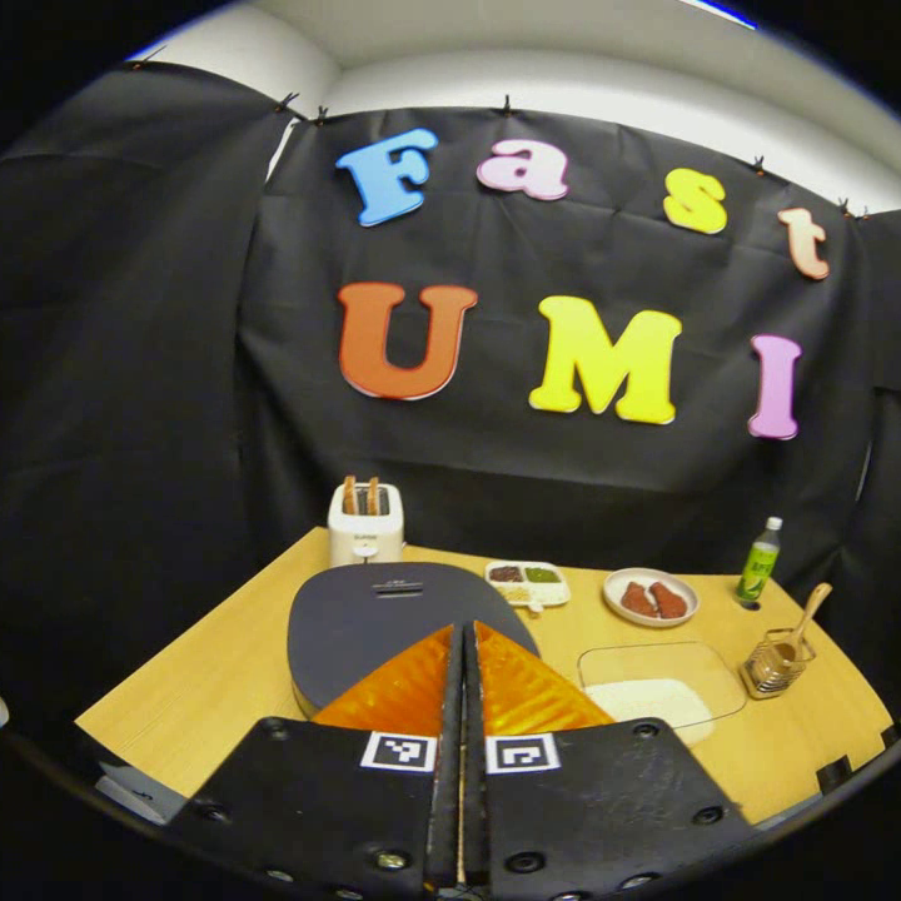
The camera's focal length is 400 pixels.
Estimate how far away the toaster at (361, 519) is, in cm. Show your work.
Real span ~ 11.2 cm
Opposite edges: (328, 522), (403, 517)
Span in the image = sqrt((403 - 328)**2 + (522 - 517)**2) = 75 px
Depth = focal length * real span / span in the image = 400 * 11.2 / 75 = 59.7 cm
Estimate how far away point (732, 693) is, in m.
0.359
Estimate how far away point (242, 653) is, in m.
0.393
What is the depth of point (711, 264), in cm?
70.4
